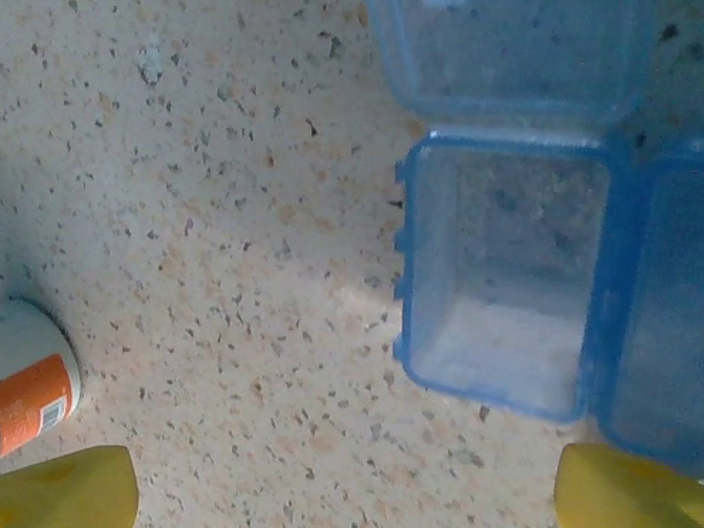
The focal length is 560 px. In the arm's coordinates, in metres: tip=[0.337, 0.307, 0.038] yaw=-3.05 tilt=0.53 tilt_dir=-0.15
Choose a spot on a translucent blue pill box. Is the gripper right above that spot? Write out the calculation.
Translucent blue pill box: at (502, 14)
Going straight down, the gripper lands at: (407, 396)
Error right in the image ≈ 0.014 m
Error up in the image ≈ 0.071 m
Image right, in the arm's axes = (cos(yaw), sin(yaw)) = (cos(-3.05), sin(-3.05)) = (-0.996, -0.091)
Image up, in the arm's axes = (-sin(yaw), cos(yaw)) = (0.091, -0.996)
Move = error right · image right + error up · image up = 0.014 · (-0.996, -0.091) + 0.071 · (0.091, -0.996) = (-0.007, -0.072) m
New position = tip + move = (0.337, 0.307) + (-0.007, -0.072) = (0.330, 0.235) m
Length of the move = √((-0.007)² + (-0.072)²) = 0.072 m
Lined up (within 0.02 m)? 0.072 ≥ 0.02, so no
